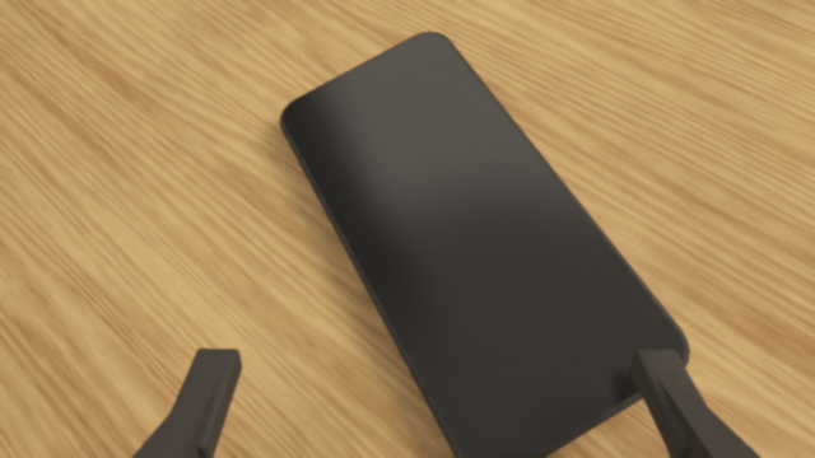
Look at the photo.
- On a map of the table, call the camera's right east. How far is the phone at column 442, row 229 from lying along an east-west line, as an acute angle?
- 62°
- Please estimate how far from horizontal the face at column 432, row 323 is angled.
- 0°
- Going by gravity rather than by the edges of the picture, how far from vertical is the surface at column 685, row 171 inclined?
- 90°
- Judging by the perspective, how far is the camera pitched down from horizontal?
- 64°
